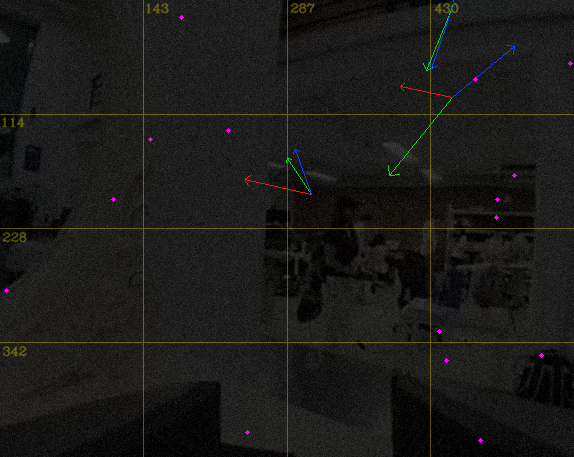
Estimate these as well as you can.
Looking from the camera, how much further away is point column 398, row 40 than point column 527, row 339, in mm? around 596 mm
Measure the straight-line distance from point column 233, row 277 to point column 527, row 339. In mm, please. around 2078 mm
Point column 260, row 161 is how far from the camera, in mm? around 839 mm
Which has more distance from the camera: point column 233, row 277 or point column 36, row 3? point column 233, row 277
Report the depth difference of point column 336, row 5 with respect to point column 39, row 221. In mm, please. around 2517 mm
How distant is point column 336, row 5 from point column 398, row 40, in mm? around 971 mm
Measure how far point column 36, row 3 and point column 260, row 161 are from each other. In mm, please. around 579 mm
